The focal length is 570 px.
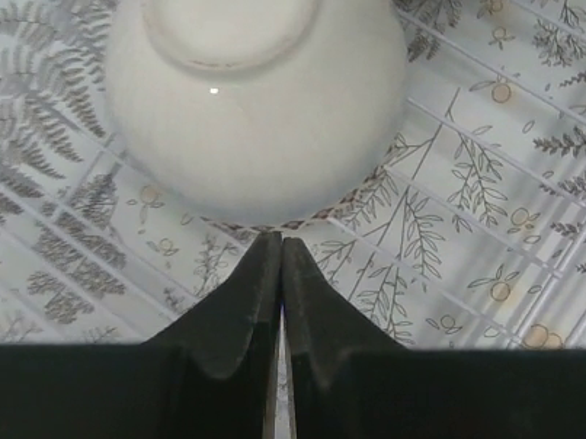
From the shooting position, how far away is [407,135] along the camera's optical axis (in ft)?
0.850

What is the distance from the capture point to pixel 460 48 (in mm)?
254

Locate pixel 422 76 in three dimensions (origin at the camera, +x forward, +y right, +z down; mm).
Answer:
(258, 59, -66)

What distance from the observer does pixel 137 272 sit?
0.277 metres

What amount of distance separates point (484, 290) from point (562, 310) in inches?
1.32

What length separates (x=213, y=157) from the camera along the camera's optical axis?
18.3 centimetres

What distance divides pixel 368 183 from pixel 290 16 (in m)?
0.111

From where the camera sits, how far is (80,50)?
0.280 metres

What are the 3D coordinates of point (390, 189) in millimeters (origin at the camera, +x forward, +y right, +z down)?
(260, 44, -14)

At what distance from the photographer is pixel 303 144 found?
7.13 inches

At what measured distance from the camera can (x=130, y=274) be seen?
10.90 inches

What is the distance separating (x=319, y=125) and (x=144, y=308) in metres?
0.144

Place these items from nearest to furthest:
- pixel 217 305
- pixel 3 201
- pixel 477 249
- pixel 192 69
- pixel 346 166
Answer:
pixel 217 305, pixel 192 69, pixel 346 166, pixel 477 249, pixel 3 201

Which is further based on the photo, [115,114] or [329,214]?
[329,214]

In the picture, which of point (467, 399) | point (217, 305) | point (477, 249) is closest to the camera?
point (467, 399)

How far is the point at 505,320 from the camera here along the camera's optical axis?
0.254 meters

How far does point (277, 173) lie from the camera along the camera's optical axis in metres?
0.186

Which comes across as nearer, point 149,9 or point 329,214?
point 149,9

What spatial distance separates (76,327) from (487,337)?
0.634ft

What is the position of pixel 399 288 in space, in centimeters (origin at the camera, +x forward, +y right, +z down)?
(26.0, 4.8, 3.1)

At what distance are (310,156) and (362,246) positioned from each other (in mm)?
88

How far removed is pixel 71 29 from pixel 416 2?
171 millimetres

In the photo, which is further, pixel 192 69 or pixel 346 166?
pixel 346 166
